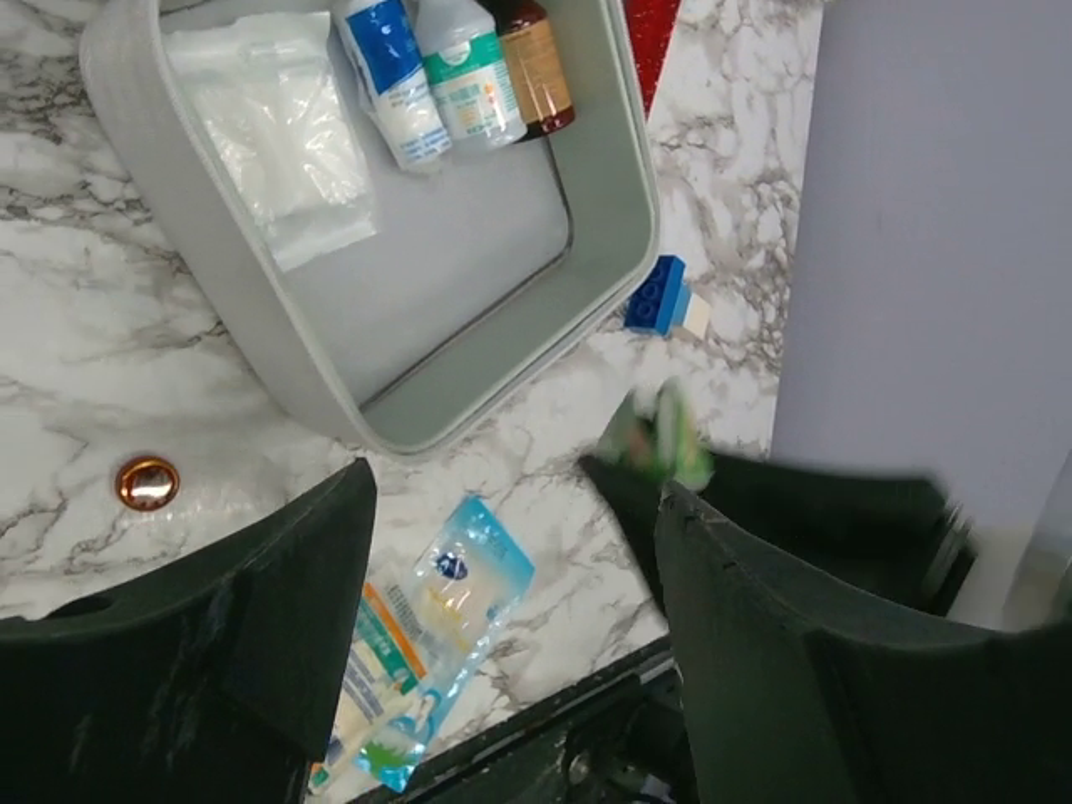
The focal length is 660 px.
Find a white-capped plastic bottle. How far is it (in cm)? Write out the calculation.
Position in the image: (466, 67)
Endpoints: (429, 83), (505, 60)
Apparent size = √((505 − 429)² + (83 − 60)²) = 79 px
True size ≈ 4.3 cm
Distance = focal length × true size ÷ apparent size = 660 × 4.3 ÷ 79 = 35.9 cm
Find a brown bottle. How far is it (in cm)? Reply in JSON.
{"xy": [545, 113], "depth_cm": 38.6}
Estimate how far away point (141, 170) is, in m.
0.269
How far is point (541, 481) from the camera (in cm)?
50.7
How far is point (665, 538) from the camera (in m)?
0.138
